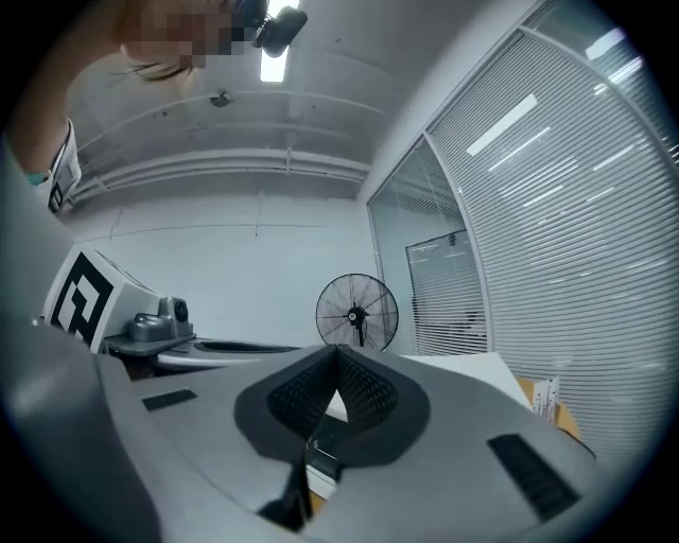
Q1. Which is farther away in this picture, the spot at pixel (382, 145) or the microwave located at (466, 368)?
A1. The spot at pixel (382, 145)

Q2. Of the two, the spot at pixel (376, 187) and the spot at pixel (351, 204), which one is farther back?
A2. The spot at pixel (351, 204)

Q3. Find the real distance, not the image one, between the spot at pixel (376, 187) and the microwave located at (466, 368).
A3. 1.78 m

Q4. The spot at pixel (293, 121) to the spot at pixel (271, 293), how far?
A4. 2.09 m

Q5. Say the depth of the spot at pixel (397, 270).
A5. 1.44 m

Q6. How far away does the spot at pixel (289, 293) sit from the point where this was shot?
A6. 1.65 m

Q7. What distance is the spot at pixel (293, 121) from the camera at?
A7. 1.53 m

